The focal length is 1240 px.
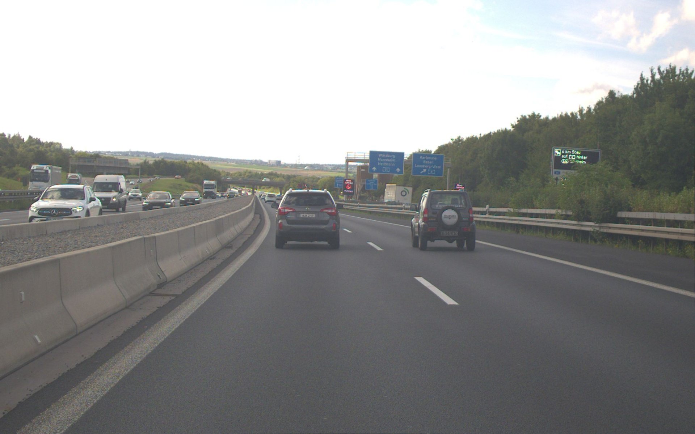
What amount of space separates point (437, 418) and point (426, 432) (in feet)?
1.61

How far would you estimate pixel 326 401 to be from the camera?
926 cm

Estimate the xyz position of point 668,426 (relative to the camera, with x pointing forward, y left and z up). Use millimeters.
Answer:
(8248, -2150, -1415)

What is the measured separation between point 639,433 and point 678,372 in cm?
298

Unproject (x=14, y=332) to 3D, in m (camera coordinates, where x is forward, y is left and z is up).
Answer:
(11.01, 2.94, -1.06)

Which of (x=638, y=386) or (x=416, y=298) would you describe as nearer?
(x=638, y=386)

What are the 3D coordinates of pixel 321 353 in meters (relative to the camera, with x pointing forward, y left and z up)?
(12.00, 0.23, -1.36)

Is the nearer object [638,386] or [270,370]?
[638,386]

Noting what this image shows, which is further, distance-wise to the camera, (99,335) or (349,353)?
(99,335)

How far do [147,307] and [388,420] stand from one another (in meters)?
9.12

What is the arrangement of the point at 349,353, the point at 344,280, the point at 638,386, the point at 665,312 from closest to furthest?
1. the point at 638,386
2. the point at 349,353
3. the point at 665,312
4. the point at 344,280

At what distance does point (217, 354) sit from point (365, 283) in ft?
32.4

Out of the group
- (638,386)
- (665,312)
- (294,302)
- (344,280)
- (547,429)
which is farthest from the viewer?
(344,280)

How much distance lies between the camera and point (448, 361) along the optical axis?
37.1ft

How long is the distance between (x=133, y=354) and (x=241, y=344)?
1300mm

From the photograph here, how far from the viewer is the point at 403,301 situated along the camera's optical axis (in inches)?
714

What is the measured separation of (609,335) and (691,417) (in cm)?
516

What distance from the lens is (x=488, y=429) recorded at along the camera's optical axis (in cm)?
821

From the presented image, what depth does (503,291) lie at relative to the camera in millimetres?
19683

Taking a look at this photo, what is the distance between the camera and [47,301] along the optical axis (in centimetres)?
1234

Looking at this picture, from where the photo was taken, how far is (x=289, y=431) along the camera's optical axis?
8108 millimetres

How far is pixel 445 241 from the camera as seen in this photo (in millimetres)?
34021

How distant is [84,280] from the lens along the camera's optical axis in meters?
14.4
